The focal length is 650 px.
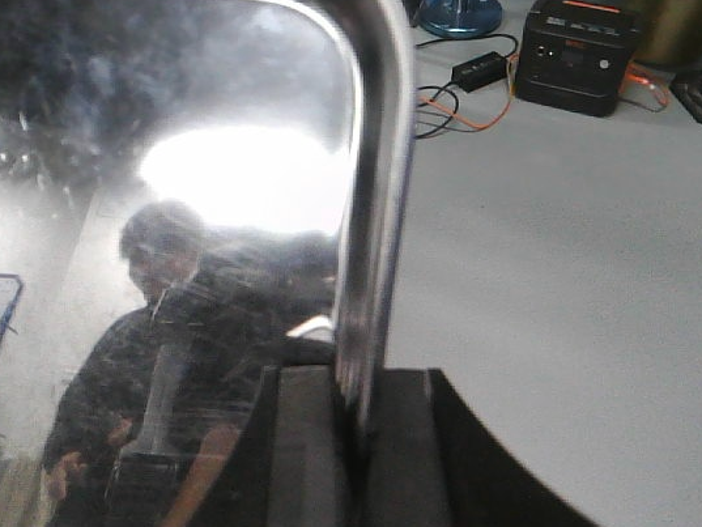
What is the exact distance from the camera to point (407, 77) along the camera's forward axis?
0.457ft

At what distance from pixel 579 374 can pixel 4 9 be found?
1.141 m

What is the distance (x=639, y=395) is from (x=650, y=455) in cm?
9.7

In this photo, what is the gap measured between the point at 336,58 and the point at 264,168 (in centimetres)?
3.2

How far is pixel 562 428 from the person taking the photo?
1116 mm

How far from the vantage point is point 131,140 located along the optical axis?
0.465ft

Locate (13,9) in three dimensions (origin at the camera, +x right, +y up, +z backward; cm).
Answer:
(-8.4, 6.3, -16.0)

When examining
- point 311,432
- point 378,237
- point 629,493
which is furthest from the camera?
point 629,493

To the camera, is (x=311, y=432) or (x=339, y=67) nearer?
(x=311, y=432)

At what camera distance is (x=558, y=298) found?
1.349 meters

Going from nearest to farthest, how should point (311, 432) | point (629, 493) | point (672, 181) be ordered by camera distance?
point (311, 432)
point (629, 493)
point (672, 181)

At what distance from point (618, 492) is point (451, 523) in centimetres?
112.6

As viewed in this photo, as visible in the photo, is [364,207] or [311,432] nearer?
[311,432]

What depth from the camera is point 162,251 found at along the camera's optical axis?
13.7cm

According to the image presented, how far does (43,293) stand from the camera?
5.90 inches

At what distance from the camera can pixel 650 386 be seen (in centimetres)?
110.0

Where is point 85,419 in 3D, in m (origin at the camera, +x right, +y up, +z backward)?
(-0.059, -0.035, -0.147)

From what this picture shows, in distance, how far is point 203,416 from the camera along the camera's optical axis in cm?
14.2

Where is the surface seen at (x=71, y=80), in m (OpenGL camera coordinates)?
(-0.066, 0.043, -0.151)

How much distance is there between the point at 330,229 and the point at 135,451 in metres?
0.066

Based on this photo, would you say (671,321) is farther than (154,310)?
Yes

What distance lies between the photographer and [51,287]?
0.149m

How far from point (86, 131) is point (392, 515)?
0.357 feet
